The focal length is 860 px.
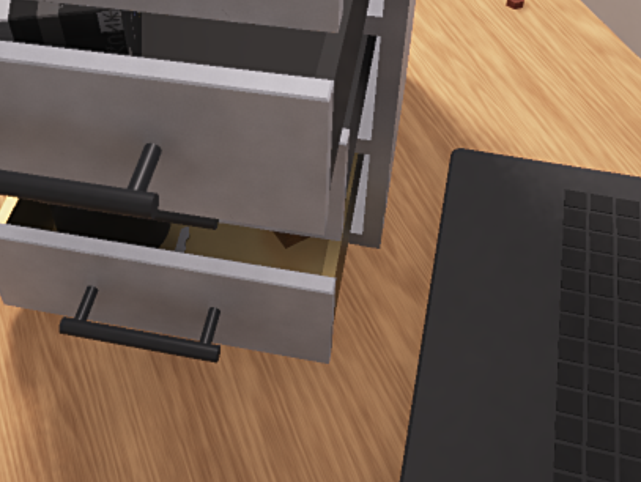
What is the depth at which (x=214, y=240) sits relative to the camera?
644 millimetres

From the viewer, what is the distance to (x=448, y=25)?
2.696ft

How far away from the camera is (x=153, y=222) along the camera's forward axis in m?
0.614

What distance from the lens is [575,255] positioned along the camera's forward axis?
650 millimetres

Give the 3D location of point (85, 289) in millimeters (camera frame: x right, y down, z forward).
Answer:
(-156, 32, 568)

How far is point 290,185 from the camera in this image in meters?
0.369

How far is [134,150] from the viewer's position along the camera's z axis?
368 mm

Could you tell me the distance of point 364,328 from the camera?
62.4cm

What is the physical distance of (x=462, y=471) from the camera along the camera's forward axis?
55.3 centimetres

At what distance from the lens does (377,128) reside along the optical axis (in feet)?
1.841
